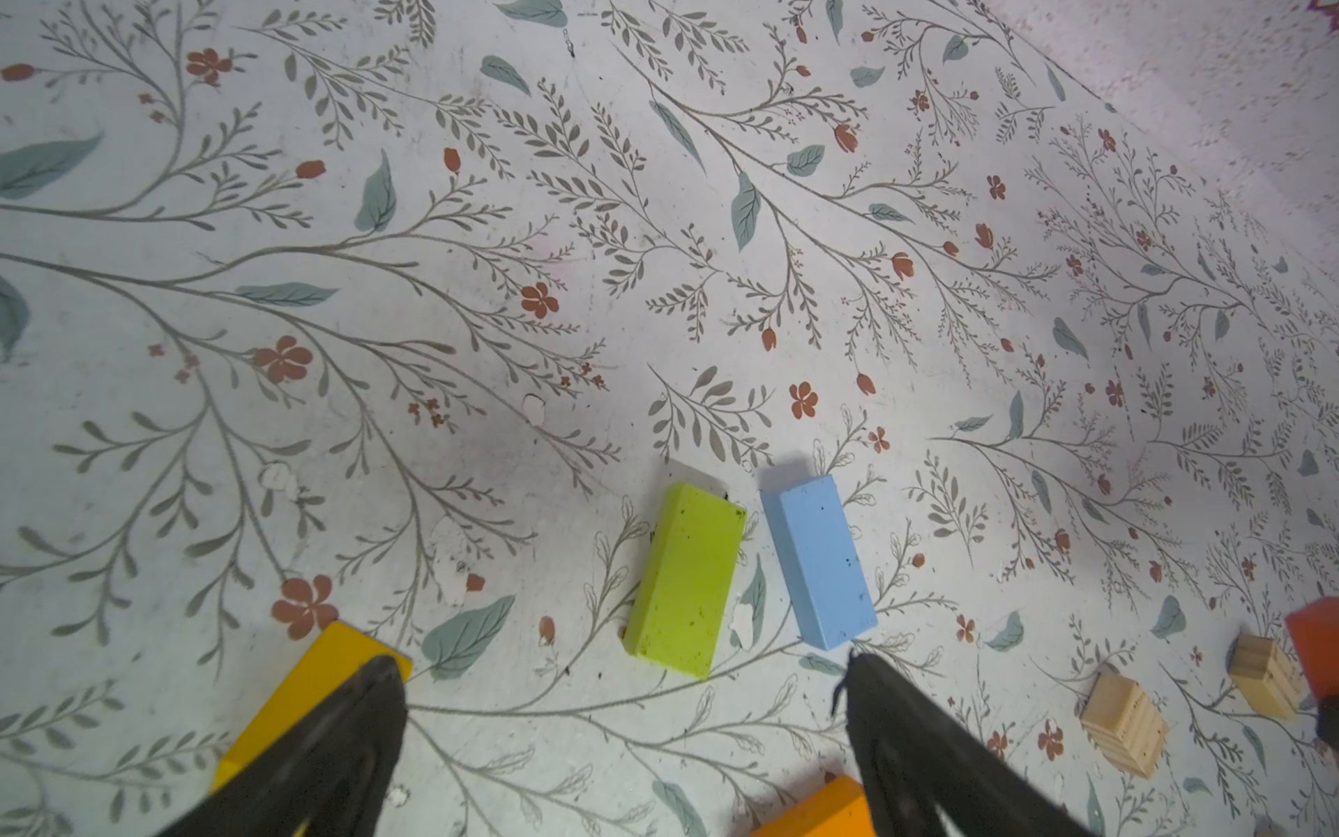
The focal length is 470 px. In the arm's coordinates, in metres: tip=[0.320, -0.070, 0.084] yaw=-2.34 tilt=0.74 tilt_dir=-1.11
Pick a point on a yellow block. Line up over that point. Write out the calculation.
Yellow block: at (341, 649)
Going straight down, the gripper lands at: (559, 616)
Offset right in the image ~ -0.068 m
Offset up in the image ~ -0.005 m
Image right, in the arm's axes = (cos(yaw), sin(yaw)) = (cos(-2.34), sin(-2.34)) = (-0.696, -0.718)
Image up, in the arm's axes = (-sin(yaw), cos(yaw)) = (0.718, -0.696)
Move = offset right * image right + offset up * image up = -0.068 * (-0.696, -0.718) + (-0.005) * (0.718, -0.696) = (0.044, 0.052) m
Target = tip + move = (0.320, -0.070) + (0.044, 0.052) = (0.364, -0.018) m
Distance to move = sqrt(0.044**2 + 0.052**2) = 0.068 m
Already lined up (within 0.02 m)? 0.068 >= 0.02, so no
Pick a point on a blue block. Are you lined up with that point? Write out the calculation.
Blue block: at (806, 518)
Going straight down, the gripper lands at: (559, 616)
Offset right in the image ~ 0.098 m
Offset up in the image ~ 0.032 m
Image right, in the arm's axes = (cos(yaw), sin(yaw)) = (cos(-2.34), sin(-2.34)) = (-0.696, -0.718)
Image up, in the arm's axes = (-sin(yaw), cos(yaw)) = (0.718, -0.696)
Move = offset right * image right + offset up * image up = 0.098 * (-0.696, -0.718) + 0.032 * (0.718, -0.696) = (-0.045, -0.093) m
Target = tip + move = (0.320, -0.070) + (-0.045, -0.093) = (0.275, -0.163) m
Distance to move = sqrt((-0.045)**2 + (-0.093)**2) = 0.103 m
Lined up (within 0.02 m)? 0.103 >= 0.02, so no
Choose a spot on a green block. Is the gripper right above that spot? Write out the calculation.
Green block: at (671, 635)
Going straight down, the gripper lands at: (559, 616)
Offset right in the image ~ 0.037 m
Offset up in the image ~ -0.006 m
Image right, in the arm's axes = (cos(yaw), sin(yaw)) = (cos(-2.34), sin(-2.34)) = (-0.696, -0.718)
Image up, in the arm's axes = (-sin(yaw), cos(yaw)) = (0.718, -0.696)
Move = offset right * image right + offset up * image up = 0.037 * (-0.696, -0.718) + (-0.006) * (0.718, -0.696) = (-0.030, -0.022) m
Target = tip + move = (0.320, -0.070) + (-0.030, -0.022) = (0.290, -0.092) m
Distance to move = sqrt((-0.030)**2 + (-0.022)**2) = 0.037 m
Lined up (within 0.02 m)? 0.037 >= 0.02, so no
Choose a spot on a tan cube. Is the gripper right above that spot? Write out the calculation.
Tan cube: at (1123, 722)
Going straight down, the gripper lands at: (559, 616)
Offset right in the image ~ 0.269 m
Offset up in the image ~ -0.056 m
Image right, in the arm's axes = (cos(yaw), sin(yaw)) = (cos(-2.34), sin(-2.34)) = (-0.696, -0.718)
Image up, in the arm's axes = (-sin(yaw), cos(yaw)) = (0.718, -0.696)
Move = offset right * image right + offset up * image up = 0.269 * (-0.696, -0.718) + (-0.056) * (0.718, -0.696) = (-0.227, -0.154) m
Target = tip + move = (0.320, -0.070) + (-0.227, -0.154) = (0.093, -0.224) m
Distance to move = sqrt((-0.227)**2 + (-0.154)**2) = 0.274 m
Lined up (within 0.02 m)? 0.274 >= 0.02, so no
